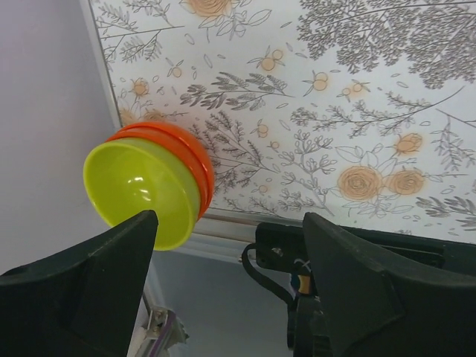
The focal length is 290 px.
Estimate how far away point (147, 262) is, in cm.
13.6
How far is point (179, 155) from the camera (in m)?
0.24
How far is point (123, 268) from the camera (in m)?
0.11
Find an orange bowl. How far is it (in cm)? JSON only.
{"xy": [154, 135], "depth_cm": 24.3}
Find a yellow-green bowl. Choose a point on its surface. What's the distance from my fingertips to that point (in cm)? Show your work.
Where the fingertips would meet: pixel (229, 216), depth ≈ 14.9 cm
Yellow-green bowl: pixel (132, 176), depth ≈ 29.7 cm
Forward = object depth - fingertip depth = 29.7 - 14.9 = 14.8 cm
Right of the fingertips ≈ -10.0 cm
Down from the fingertips ≈ -2.3 cm
Straight-line distance = sqrt(forward^2 + right^2 + down^2) = sqrt(14.8^2 + (-10.0)^2 + (-2.3)^2) = 18.0 cm
